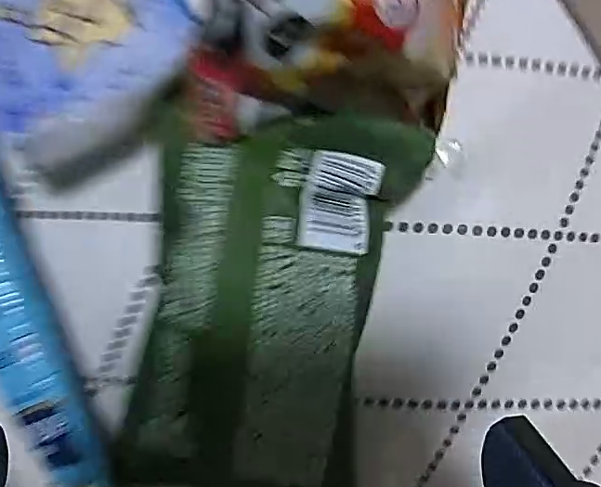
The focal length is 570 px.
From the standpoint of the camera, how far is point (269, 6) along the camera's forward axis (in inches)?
5.12

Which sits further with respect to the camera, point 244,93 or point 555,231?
point 555,231

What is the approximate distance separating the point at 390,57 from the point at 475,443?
0.125m

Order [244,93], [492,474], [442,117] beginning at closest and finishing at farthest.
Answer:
[492,474] < [244,93] < [442,117]

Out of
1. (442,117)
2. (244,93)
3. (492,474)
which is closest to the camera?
(492,474)

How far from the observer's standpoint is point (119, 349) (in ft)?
0.606

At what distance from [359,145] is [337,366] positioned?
60mm

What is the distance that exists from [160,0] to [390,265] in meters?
0.108

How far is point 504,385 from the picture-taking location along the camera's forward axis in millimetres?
177

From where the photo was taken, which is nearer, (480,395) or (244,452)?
(244,452)

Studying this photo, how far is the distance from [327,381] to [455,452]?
6.1 cm

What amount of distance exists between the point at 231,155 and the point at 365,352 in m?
0.075

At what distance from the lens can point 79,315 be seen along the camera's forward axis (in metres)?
0.185

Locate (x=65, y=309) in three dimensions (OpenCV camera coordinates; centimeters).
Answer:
(-8.1, 2.3, 18.5)

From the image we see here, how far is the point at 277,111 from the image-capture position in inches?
6.03

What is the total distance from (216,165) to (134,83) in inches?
1.42

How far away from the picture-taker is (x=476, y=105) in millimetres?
177

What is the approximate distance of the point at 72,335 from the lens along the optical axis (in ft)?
0.608

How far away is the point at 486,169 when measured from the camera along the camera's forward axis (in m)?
0.177

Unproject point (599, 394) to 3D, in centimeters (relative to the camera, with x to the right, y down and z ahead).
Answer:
(10.5, 5.1, 17.5)

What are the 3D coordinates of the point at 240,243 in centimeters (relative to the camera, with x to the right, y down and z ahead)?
(-1.6, 0.0, 15.0)

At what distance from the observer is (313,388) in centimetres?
15.3

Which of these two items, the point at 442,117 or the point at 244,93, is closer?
the point at 244,93
